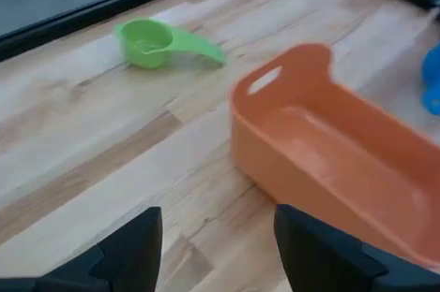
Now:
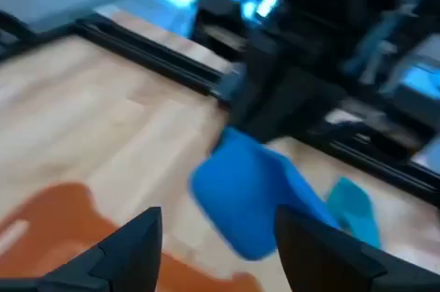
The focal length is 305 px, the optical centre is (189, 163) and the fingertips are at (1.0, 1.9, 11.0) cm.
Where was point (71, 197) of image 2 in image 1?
[315, 57]
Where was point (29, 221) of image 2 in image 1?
[282, 70]
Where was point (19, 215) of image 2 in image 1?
[278, 61]
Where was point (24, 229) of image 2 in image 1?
[277, 75]
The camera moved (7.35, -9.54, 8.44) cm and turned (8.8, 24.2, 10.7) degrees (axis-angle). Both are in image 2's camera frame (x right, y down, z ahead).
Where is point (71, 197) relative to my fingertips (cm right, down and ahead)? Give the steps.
Match in image 1: (315, 57)
Lens distortion: small
Without the rotation = (315, 57) rotated by (-8.8, -24.2, -10.7) degrees = (163, 105)
Shift in x = 163 - 71 = 92 px
Pixels from centre = 163 - 189 = -26 px
Depth = (focal length · move right - pixels from centre · move ahead) / shift = (305 · 7.35 - (-26) · 8.44) / 92 = (2241.75 - (-219.44)) / 92 = 2461.19 / 92 = 26.8 cm
Right of the camera = (x - centre x) · depth / focal length = (71 - 189) · 26.8 / 305 = -10.4 cm
Down from the camera = (y - centre y) · depth / focal length = (197 - 163) · 26.8 / 305 = 3.0 cm
From the fingertips = (right, down, depth) - fingertips = (-10.4, 3.0, 26.8) - (1.0, 1.9, 11.0) = (-11.4, 1.1, 15.8) cm
If I closed now, would that point be between the fingertips? no
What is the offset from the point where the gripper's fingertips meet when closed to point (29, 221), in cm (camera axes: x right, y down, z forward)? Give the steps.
Match in image 1: (282, 70)
Lens distortion: small
Without the rotation = (282, 70) rotated by (-8.8, -24.2, -10.7) degrees = (136, 119)
Shift in x = 136 - 29 = 107 px
Pixels from centre = 136 - 189 = -53 px
Depth = (focal length · move right - pixels from centre · move ahead) / shift = (305 · 7.35 - (-53) · 8.44) / 107 = (2241.75 - (-447.32)) / 107 = 2689.07 / 107 = 25.1 cm
Right of the camera = (x - centre x) · depth / focal length = (29 - 189) · 25.1 / 305 = -13.2 cm
Down from the camera = (y - centre y) · depth / focal length = (221 - 163) · 25.1 / 305 = 4.8 cm
From the fingertips = (right, down, depth) - fingertips = (-13.2, 4.8, 25.1) - (1.0, 1.9, 11.0) = (-14.2, 2.9, 14.1) cm
If I closed now, would that point be between the fingertips? no
